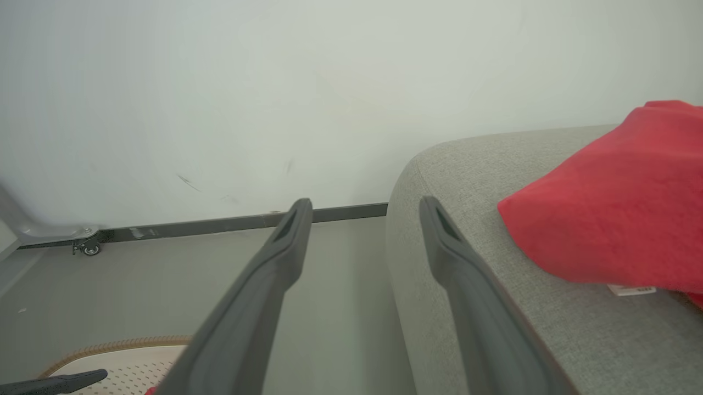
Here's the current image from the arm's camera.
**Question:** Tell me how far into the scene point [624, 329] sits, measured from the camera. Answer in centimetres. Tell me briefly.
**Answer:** Looks like 18 centimeters.

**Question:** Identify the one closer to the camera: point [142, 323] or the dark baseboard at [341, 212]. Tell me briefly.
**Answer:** point [142, 323]

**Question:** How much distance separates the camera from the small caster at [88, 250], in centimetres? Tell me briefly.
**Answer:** It's 79 centimeters away.

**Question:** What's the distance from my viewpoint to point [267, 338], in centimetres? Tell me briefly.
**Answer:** The depth is 8 centimeters.

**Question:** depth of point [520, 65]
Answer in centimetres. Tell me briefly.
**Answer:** It's 61 centimeters away.

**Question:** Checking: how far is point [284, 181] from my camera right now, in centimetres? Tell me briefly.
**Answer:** Somewhere near 76 centimeters.

